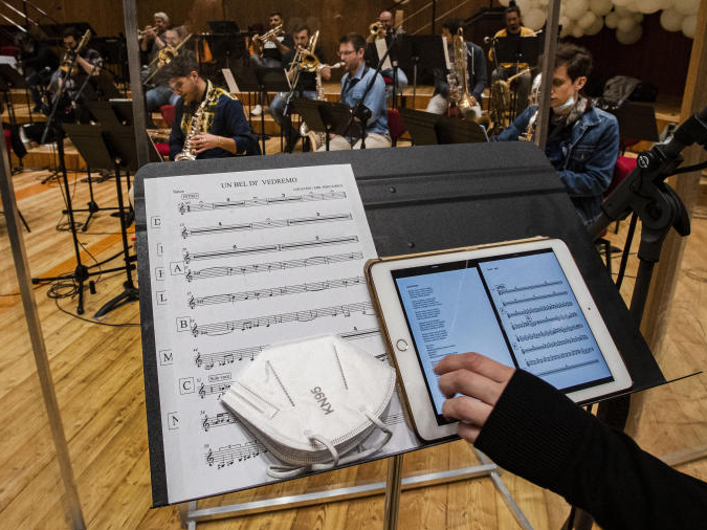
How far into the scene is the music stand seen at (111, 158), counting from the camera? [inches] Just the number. 144.6
